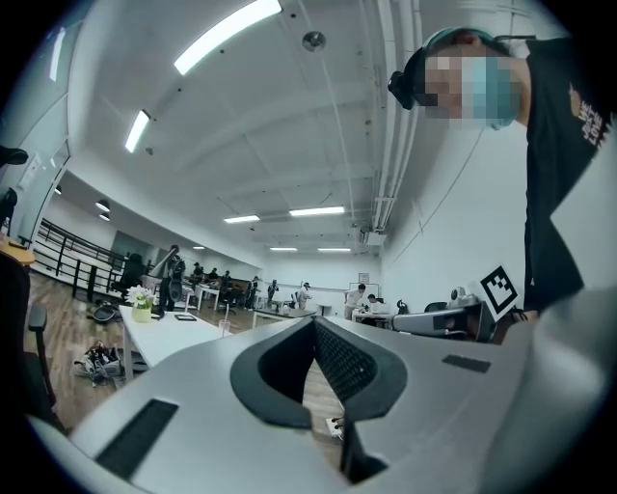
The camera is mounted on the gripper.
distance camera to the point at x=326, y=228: 5.12 meters.
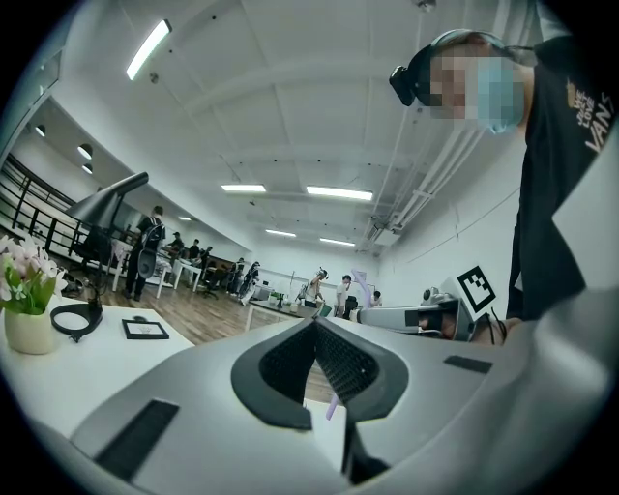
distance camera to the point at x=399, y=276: 3.41 meters.
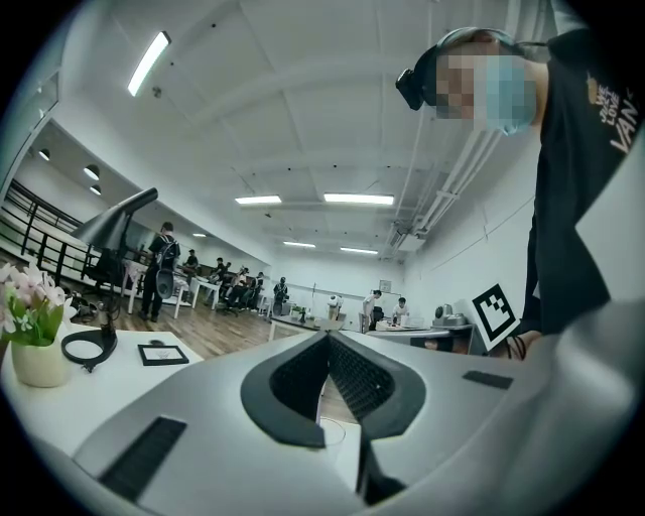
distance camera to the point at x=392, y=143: 2.13 meters.
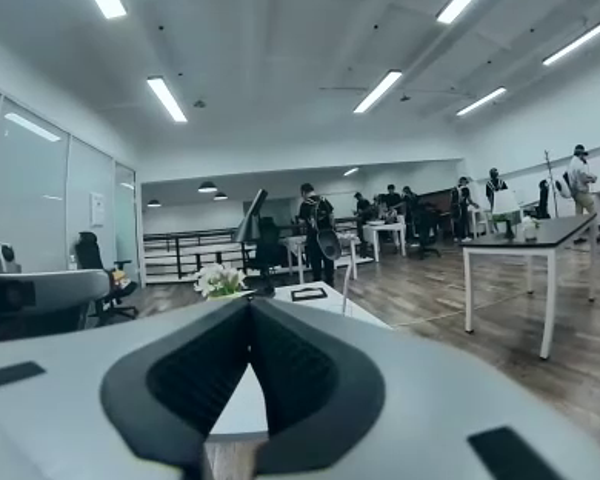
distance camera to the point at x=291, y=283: 3.77 meters.
